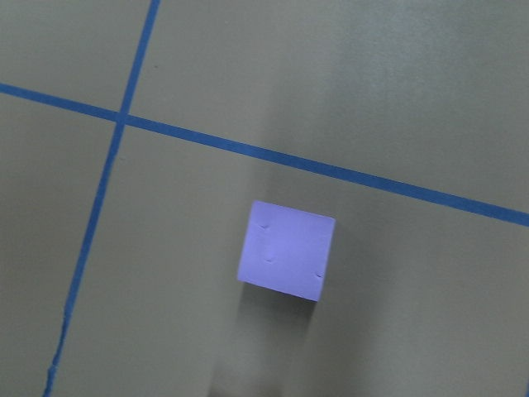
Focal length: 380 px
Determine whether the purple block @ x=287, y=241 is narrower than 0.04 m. No.
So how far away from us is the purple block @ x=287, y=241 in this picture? 11.1 in.
